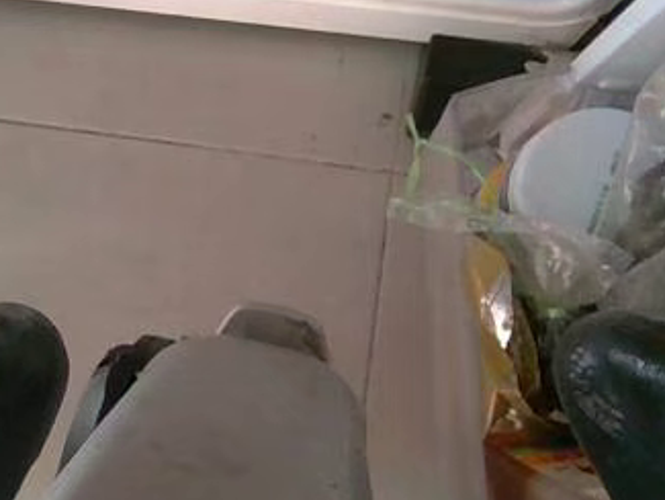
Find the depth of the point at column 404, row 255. Approximately 59.0 cm.
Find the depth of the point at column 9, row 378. Approximately 8.6 cm.
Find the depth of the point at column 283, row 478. Approximately 13.7 cm.
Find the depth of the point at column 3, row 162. Approximately 58.2 cm.
